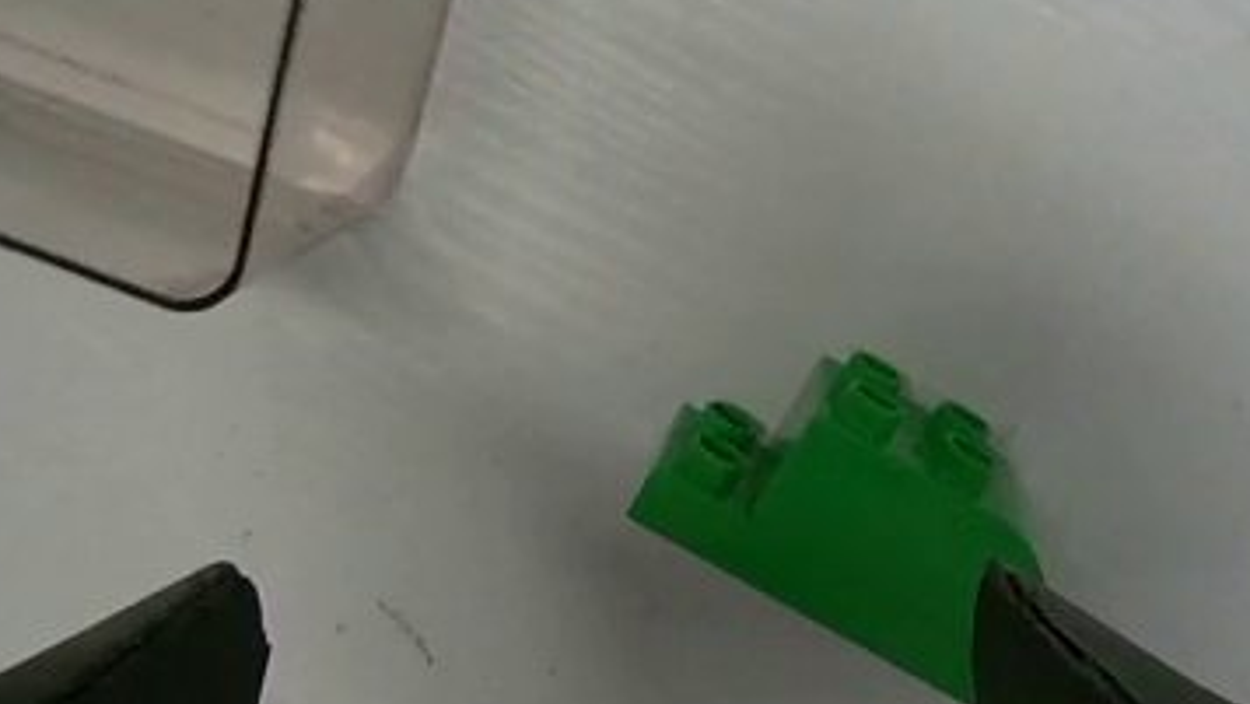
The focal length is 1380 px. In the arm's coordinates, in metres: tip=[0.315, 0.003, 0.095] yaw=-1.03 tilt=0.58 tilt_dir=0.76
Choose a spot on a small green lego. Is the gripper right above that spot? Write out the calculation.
Small green lego: pixel (870, 513)
Going straight down, the gripper lands at: (697, 411)
Gap right in the picture: about 0.028 m
Gap up in the picture: about -0.008 m
Picture right, in the arm's axes = (cos(yaw), sin(yaw)) = (cos(-1.03), sin(-1.03)) = (0.515, -0.857)
Picture up, in the arm's axes = (-sin(yaw), cos(yaw)) = (0.857, 0.515)
Move = gap right * picture right + gap up * picture up = 0.028 * (0.515, -0.857) + (-0.008) * (0.857, 0.515) = (0.008, -0.028) m
New position = tip + move = (0.315, 0.003) + (0.008, -0.028) = (0.323, -0.025) m
Length of the move = sqrt(0.008^2 + (-0.028)^2) = 0.029 m
Lined up (within 0.02 m)? 0.029 >= 0.02, so no
